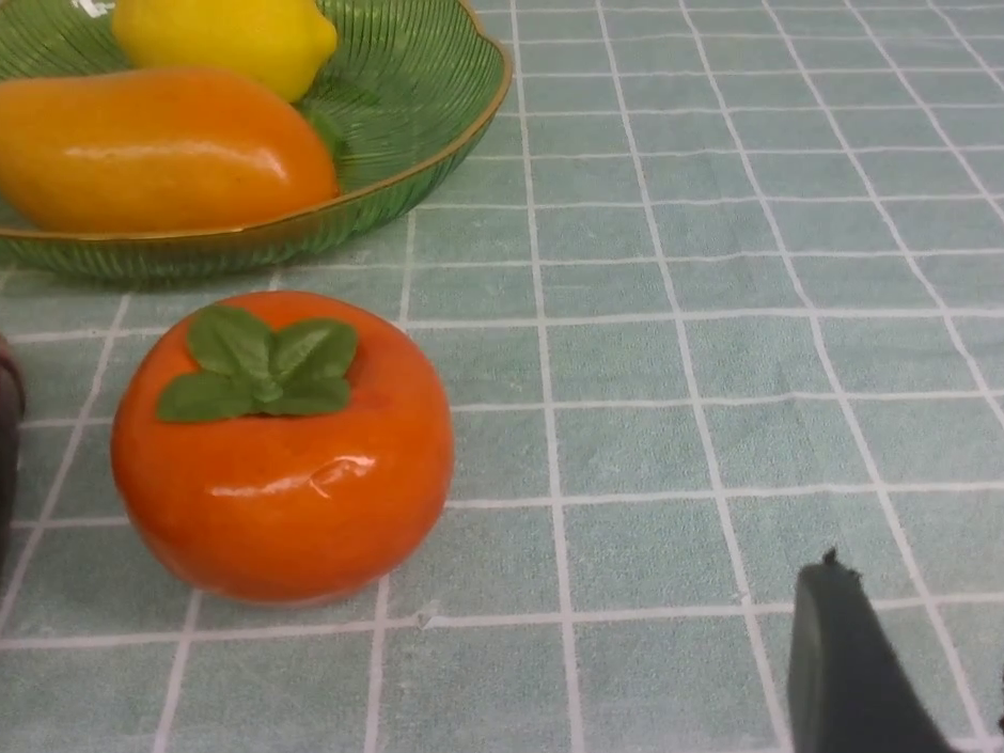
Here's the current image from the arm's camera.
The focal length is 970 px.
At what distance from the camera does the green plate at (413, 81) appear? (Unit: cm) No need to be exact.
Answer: The camera is 45 centimetres from the green plate at (413, 81).
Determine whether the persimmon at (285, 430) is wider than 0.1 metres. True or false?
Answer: False.
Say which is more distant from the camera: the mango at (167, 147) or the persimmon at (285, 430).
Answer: The mango is farther.
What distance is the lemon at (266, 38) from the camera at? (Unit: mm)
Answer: It's 412 millimetres away.
